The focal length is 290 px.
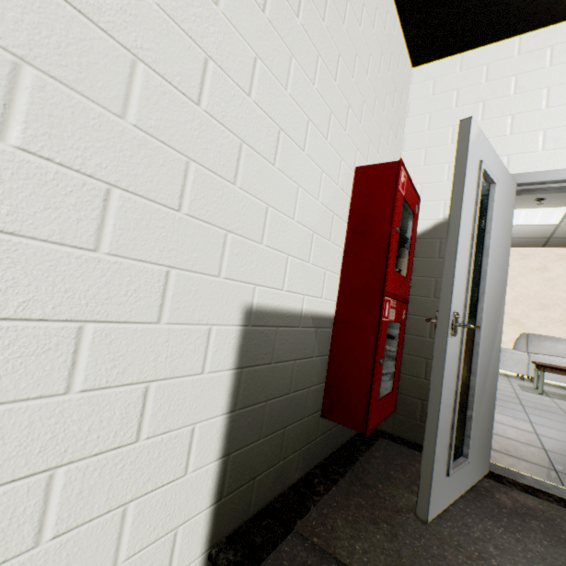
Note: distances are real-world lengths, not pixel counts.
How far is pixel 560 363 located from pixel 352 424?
7.36 meters

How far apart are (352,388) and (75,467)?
4.50ft

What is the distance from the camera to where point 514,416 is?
3657mm

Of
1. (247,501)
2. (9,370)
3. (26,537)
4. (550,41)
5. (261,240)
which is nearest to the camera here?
(9,370)

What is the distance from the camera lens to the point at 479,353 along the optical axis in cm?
180

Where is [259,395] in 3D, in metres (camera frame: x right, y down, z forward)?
(-0.10, 0.49, 1.28)

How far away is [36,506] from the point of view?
65 centimetres

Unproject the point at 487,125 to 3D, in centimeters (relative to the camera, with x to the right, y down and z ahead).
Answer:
(167, -129, 240)

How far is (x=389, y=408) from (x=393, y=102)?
2.40 m

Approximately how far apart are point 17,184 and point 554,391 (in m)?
8.37

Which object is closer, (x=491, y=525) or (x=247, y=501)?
(x=247, y=501)

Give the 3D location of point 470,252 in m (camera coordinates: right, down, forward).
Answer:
(1.04, -0.17, 1.64)

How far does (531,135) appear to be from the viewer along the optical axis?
2.23 meters

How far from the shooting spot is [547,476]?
2.17 metres

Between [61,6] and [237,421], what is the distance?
4.26ft

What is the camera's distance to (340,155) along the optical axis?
1.72 m

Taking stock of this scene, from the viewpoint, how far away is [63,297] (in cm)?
65

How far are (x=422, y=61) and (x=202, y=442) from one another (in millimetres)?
3491

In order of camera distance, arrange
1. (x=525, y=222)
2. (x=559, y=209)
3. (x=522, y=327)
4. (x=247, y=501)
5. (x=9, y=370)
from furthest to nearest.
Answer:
1. (x=522, y=327)
2. (x=525, y=222)
3. (x=559, y=209)
4. (x=247, y=501)
5. (x=9, y=370)

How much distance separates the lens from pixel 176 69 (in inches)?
32.3

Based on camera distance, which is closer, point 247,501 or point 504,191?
point 247,501

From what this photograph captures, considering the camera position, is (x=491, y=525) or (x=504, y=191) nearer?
(x=491, y=525)

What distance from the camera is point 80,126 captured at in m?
0.64
